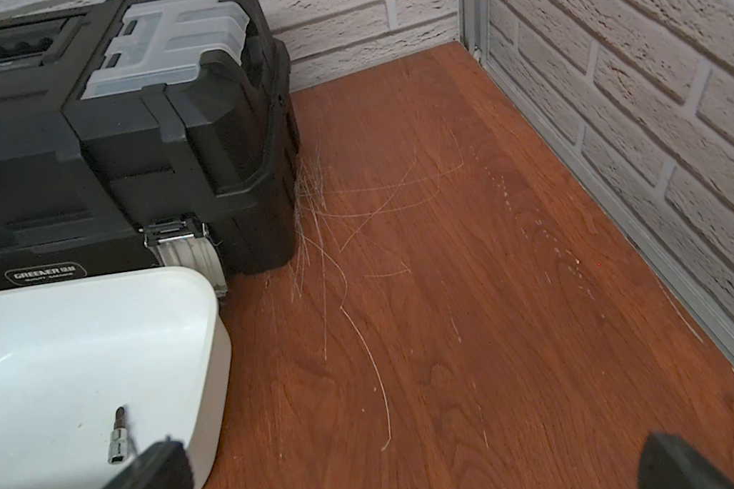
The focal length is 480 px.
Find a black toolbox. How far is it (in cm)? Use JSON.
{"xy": [67, 143], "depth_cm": 31.6}
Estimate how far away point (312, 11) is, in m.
0.599
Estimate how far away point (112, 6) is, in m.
0.416
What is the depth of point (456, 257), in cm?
43.0
